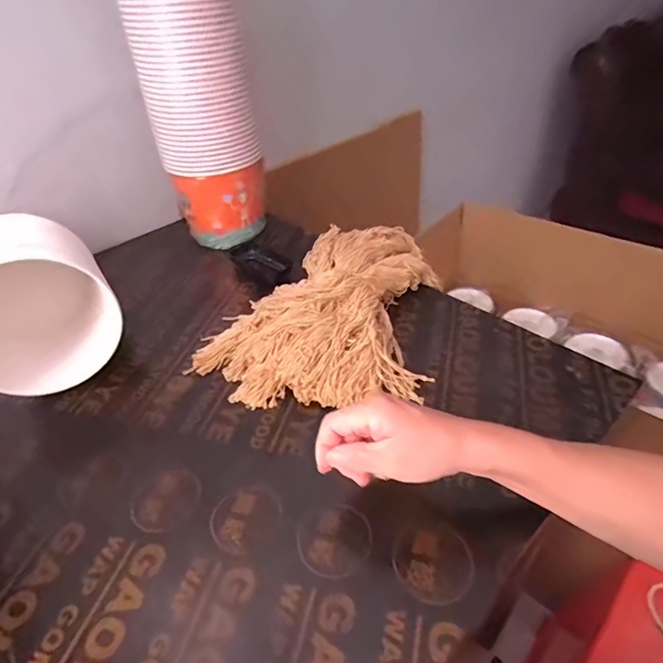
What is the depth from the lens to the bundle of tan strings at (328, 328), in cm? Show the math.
Edge pixels: (187, 371), (415, 373)
Actual size across the view ≈ 30.3 cm
Size in pixels = √((415 - 187)² + (373 - 371)²) = 228 px
Focal length ≈ 460 px
Distance = focal length · actual size / size in pixels = 460 · 30.3 / 228 = 61.1 cm
